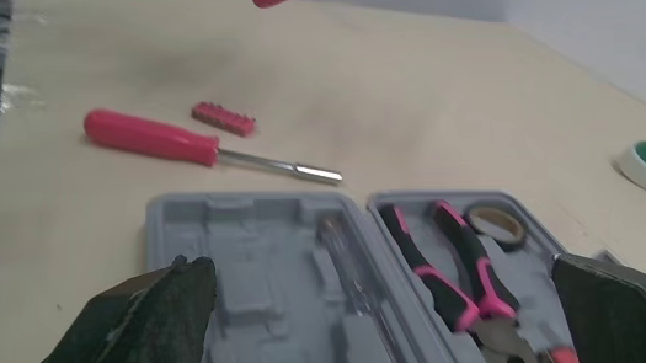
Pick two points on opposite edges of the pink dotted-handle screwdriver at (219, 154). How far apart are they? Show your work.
True size ~ 17.3 cm
Edge pixels: (84, 122), (339, 183)
Size in pixels = sqrt((339 - 84)**2 + (183 - 122)**2) = 262 px
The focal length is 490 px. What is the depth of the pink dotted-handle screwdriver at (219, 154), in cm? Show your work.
Depth = focal length * true size / size in pixels = 490 * 17.3 / 262 = 32.4 cm
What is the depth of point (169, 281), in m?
0.076
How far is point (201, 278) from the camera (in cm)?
9.0
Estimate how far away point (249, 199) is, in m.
0.279
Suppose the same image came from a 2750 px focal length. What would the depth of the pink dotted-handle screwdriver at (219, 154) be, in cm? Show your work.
Depth = focal length * true size / size in pixels = 2750 * 17.3 / 262 = 181.6 cm
